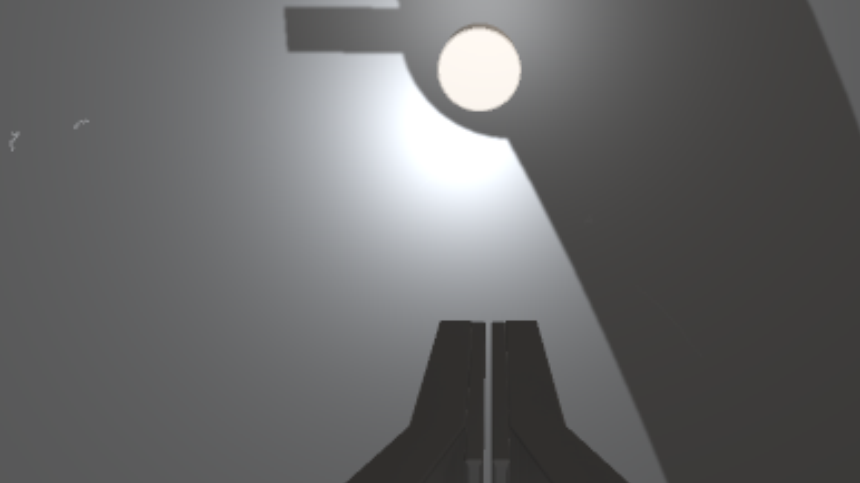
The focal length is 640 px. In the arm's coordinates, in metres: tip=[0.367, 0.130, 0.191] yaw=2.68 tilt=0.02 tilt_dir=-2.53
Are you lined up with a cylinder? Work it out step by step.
Cylinder: pixel (480, 67)
Spot straight below the gripper: (486, 160)
Offset right in the image ≈ -0.002 m
Offset up in the image ≈ 0.035 m
Image right, in the arm's axes = (cos(yaw), sin(yaw)) = (cos(2.68), sin(2.68)) = (-0.895, 0.445)
Image up, in the arm's axes = (-sin(yaw), cos(yaw)) = (-0.445, -0.895)
Move = offset right · image right + offset up · image up = -0.002 · (-0.895, 0.445) + 0.035 · (-0.445, -0.895) = (-0.014, -0.032) m
Target = tip + move = (0.367, 0.130) + (-0.014, -0.032) = (0.353, 0.098) m
Distance to move = √((-0.014)² + (-0.032)²) = 0.035 m
Lined up (within 0.02 m)? 0.035 ≥ 0.02, so no
